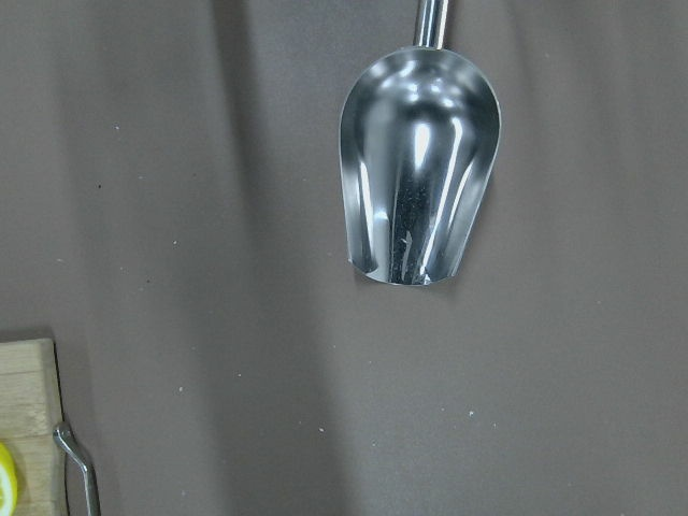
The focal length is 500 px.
the spot at pixel x=43, y=89 camera distance = 0.351 m
camera depth of the spot at pixel x=532, y=398 = 0.334 m
direct distance the spot at pixel x=131, y=390–the spot at pixel x=43, y=89 = 0.222 m
